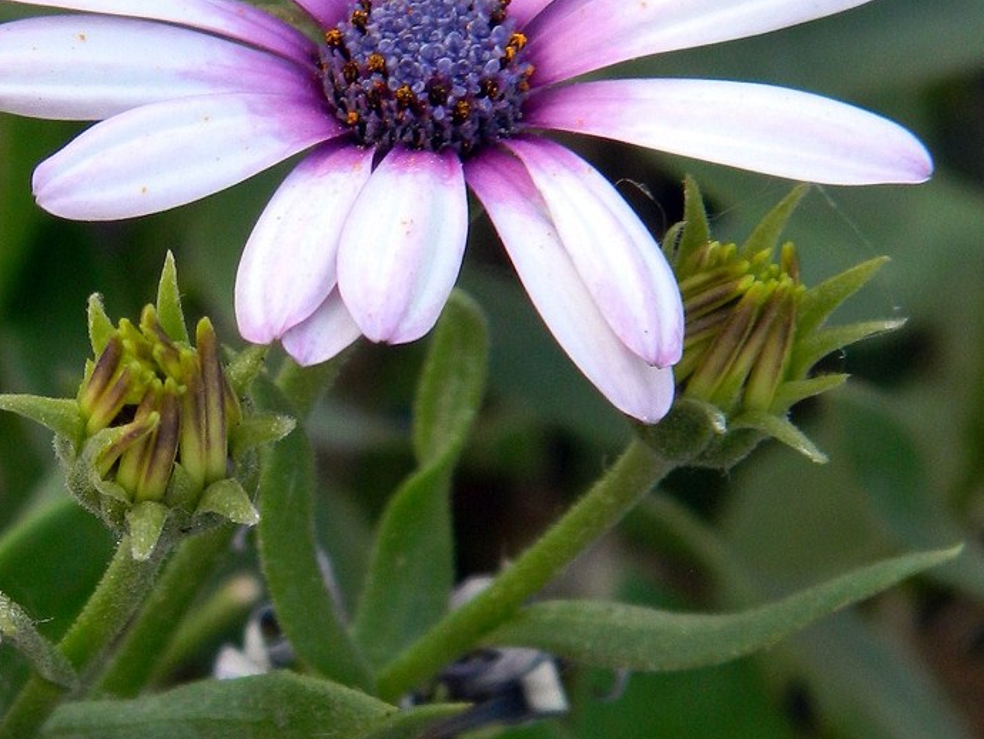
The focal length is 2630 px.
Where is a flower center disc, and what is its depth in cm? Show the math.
Location: (427, 63)
Edge pixels: (318, 69), (529, 63)
Apparent span = √((529 − 318)² + (69 − 63)²) = 211 px
Actual span ≈ 1.4 cm
Distance = focal length × actual span ÷ apparent span = 2630 × 1.4 ÷ 211 = 17.5 cm
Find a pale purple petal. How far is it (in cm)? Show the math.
Location: (739, 129)
Edge pixels: (534, 97), (930, 160)
Apparent span = √((930 − 534)² + (160 − 97)²) = 401 px
Actual span ≈ 2.3 cm
Distance = focal length × actual span ÷ apparent span = 2630 × 2.3 ÷ 401 = 15.1 cm
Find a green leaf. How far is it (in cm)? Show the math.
Location: (695, 632)
Edge pixels: (489, 641), (956, 551)
Apparent span = √((956 − 489)² + (641 − 551)²) = 476 px
Actual span ≈ 3.0 cm
Distance = focal length × actual span ÷ apparent span = 2630 × 3.0 ÷ 476 = 16.6 cm
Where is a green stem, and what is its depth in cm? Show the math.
Location: (528, 571)
Edge pixels: (382, 696), (659, 457)
Apparent span = √((659 − 382)² + (696 − 457)²) = 366 px
Actual span ≈ 2.3 cm
Distance = focal length × actual span ÷ apparent span = 2630 × 2.3 ÷ 366 = 16.5 cm
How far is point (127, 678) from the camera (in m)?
0.175
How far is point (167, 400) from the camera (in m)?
0.145
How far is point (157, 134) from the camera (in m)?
0.147
